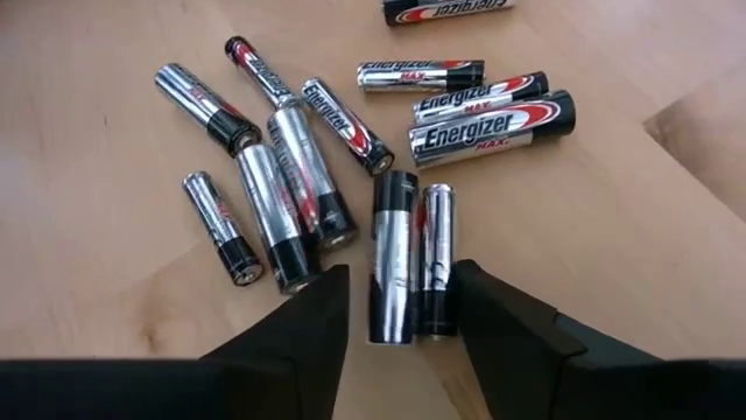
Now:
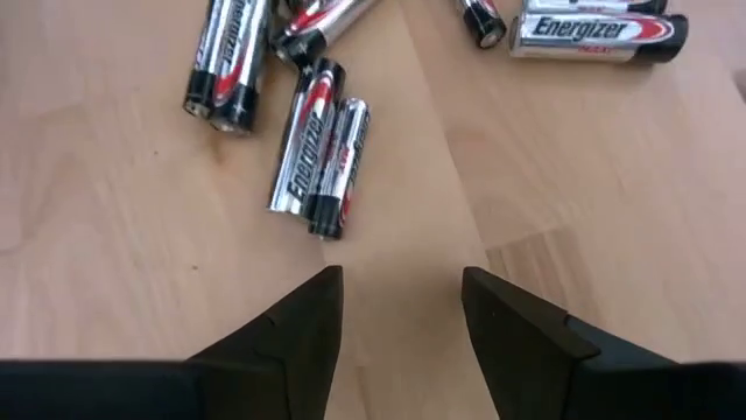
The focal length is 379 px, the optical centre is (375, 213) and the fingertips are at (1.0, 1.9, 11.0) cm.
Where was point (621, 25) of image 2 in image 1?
[507, 116]
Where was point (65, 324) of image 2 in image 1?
out of view
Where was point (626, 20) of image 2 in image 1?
[511, 110]
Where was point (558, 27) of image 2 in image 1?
[447, 135]
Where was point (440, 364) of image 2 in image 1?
out of view
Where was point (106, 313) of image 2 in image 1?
out of view
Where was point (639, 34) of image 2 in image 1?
[528, 120]
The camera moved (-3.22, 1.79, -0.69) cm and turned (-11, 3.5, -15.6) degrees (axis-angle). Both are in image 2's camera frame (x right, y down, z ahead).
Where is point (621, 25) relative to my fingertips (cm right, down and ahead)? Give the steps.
In image 1: (507, 116)
Lens distortion: small
With the camera's turn undone = (507, 116) rotated by (11, -3.5, 15.6) degrees = (521, 76)
Parallax in x = 521 - 621 = -100 px
Pixels from centre = 521 - 375 = 146 px
Depth = (focal length × move right - pixels from centre × move ahead) / parallax = (379 × (-3.22) - 146 × (-0.69)) / (-100) = (-1220.38 - (-100.74)) / (-100) = -1119.64 / (-100) = 11.2 cm
Right of the camera ≈ 7.4 cm
Down from the camera ≈ -5.7 cm
Offset = (right, down, depth) - fingertips = (7.4, -5.7, 11.2) - (1.0, 1.9, 11.0) = (6.4, -7.6, 0.2) cm
Is that point where the fingertips would close? no
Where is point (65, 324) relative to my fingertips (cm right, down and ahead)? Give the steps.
In image 1: out of view, so can't triangulate
Depth by eye ≈ 11.3 cm
Right of the camera ≈ -9.4 cm
Down from the camera ≈ 3.4 cm
Offset = (right, down, depth) - fingertips = (-9.4, 3.4, 11.3) - (1.0, 1.9, 11.0) = (-10.4, 1.5, 0.3) cm
Is that point where the fingertips would close? no
